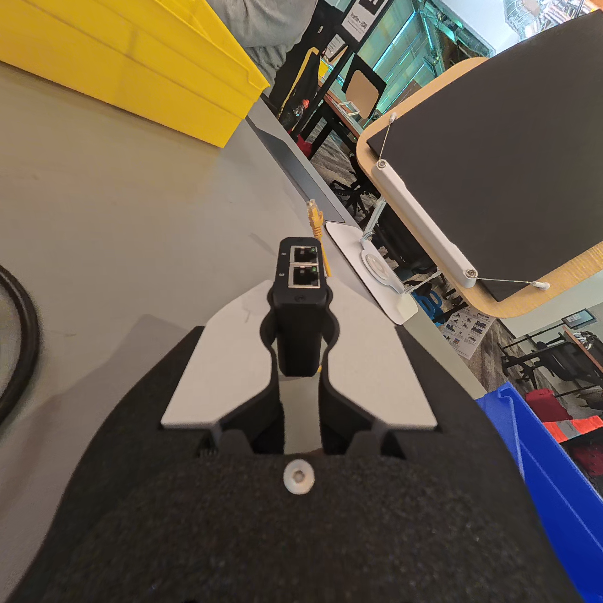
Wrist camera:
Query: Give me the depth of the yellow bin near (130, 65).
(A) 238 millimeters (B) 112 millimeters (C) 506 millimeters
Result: A
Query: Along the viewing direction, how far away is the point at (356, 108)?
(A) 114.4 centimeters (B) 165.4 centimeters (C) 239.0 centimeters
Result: C
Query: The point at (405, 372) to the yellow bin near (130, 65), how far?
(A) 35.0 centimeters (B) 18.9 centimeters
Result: A
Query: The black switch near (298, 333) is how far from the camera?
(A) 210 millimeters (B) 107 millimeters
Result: B
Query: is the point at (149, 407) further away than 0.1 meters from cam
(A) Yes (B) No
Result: B
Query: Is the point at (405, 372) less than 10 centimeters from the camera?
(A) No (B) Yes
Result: B
